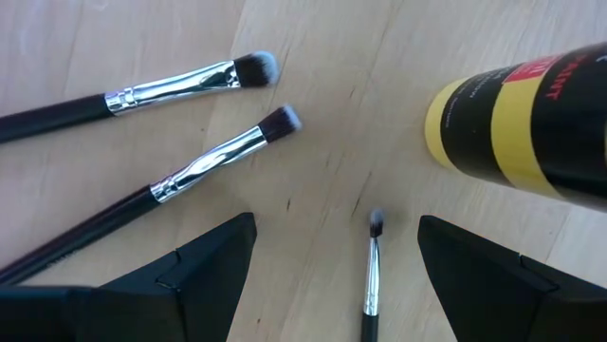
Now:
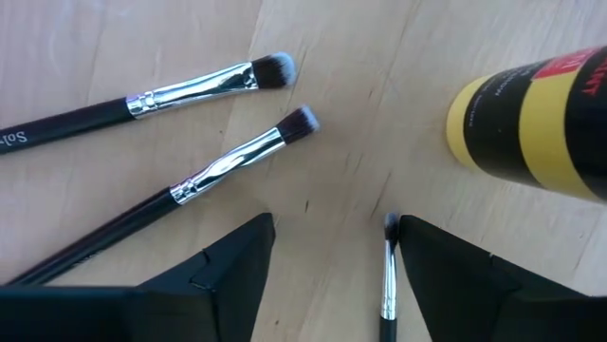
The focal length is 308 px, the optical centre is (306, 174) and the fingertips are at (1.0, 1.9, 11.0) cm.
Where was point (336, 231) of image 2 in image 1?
[319, 229]
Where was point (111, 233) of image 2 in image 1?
[88, 232]
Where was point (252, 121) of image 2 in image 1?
[234, 119]
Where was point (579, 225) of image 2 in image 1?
[548, 222]
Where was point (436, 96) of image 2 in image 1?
[416, 96]
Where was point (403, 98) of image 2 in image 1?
[384, 98]
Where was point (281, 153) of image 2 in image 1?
[263, 151]
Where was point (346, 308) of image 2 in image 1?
[329, 304]
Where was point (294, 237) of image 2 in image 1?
[276, 235]
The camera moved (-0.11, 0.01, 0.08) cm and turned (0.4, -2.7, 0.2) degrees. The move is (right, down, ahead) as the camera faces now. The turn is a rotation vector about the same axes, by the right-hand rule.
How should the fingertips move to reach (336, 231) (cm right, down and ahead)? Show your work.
Same point in image 1: (319, 229)
Lens distortion: small
Corrected for the turn = (319, 229) rotated by (-0.4, 2.7, -0.2) degrees = (334, 231)
Parallax in x = 334 - 336 = -2 px, too small to triangulate
Depth ≈ 9.8 cm
Right of the camera = (x - centre x) · depth / focal length = (336 - 306) · 9.8 / 308 = 1.0 cm
Down from the camera = (y - centre y) · depth / focal length = (231 - 174) · 9.8 / 308 = 1.8 cm
Offset = (right, down, depth) - fingertips = (1.0, 1.8, 9.8) - (1.0, 1.9, 11.0) = (0.0, -0.1, -1.2) cm
Between the fingers? yes
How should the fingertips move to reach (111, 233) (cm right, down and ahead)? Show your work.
Same point in image 1: (88, 232)
Lens distortion: small
Corrected for the turn = (88, 232) rotated by (-0.4, 2.7, -0.2) degrees = (109, 233)
Parallax in x = 109 - 111 = -2 px, too small to triangulate
Depth ≈ 9.0 cm
Right of the camera = (x - centre x) · depth / focal length = (111 - 306) · 9.0 / 308 = -5.7 cm
Down from the camera = (y - centre y) · depth / focal length = (233 - 174) · 9.0 / 308 = 1.7 cm
Offset = (right, down, depth) - fingertips = (-5.7, 1.7, 9.0) - (1.0, 1.9, 11.0) = (-6.7, -0.2, -2.0) cm
Between the fingers? no
